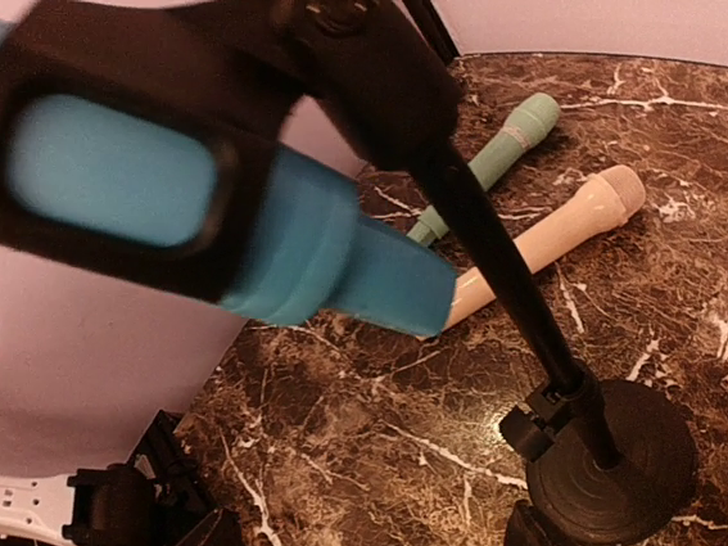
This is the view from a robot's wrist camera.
Q: Which side of the image, left or right, is nearer to the blue microphone near (95,167)?
A: Left
Q: If the camera faces along -z, as in OpenGL, which would have the smaller z coordinate, the beige microphone near (604,204) or the blue microphone near (95,167)?
A: The beige microphone
Q: Scanning the photo from right to left, which object comes up first: the green microphone near (532,121) or the blue microphone near (95,167)?
A: The green microphone
Q: Were the beige microphone near (604,204) exchanged with an item placed at the very middle of the picture, in which direction, right or left, would the beige microphone near (604,204) be carried?
A: Left
Q: A robot must accept the correct claim about distance to the camera. Which does it accept: the beige microphone near (604,204) is nearer or the blue microphone near (95,167) is nearer?
A: The blue microphone is nearer
